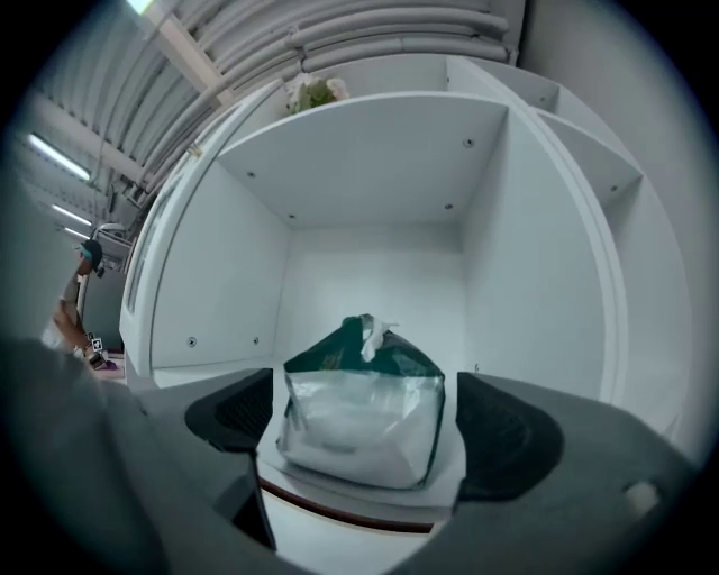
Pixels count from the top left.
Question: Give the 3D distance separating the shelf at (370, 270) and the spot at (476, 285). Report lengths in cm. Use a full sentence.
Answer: The actual distance between the shelf at (370, 270) and the spot at (476, 285) is close to 19.9 centimeters.

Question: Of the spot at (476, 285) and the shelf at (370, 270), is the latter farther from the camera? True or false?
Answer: true

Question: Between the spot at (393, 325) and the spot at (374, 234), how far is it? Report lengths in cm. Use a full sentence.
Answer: The spot at (393, 325) lies at a distance from the spot at (374, 234) of about 19.6 centimeters.

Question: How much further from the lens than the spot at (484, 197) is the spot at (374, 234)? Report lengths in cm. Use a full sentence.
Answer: Compared with the spot at (484, 197), the spot at (374, 234) is farther from the lens by 16.0 centimeters.

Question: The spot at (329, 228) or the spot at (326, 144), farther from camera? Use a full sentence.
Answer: Of the spot at (329, 228) and the spot at (326, 144), the one farther from the camera is the spot at (329, 228).

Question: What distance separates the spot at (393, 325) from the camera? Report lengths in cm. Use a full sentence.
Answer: In this image, the depth of the spot at (393, 325) is roughly 30.5 centimeters.

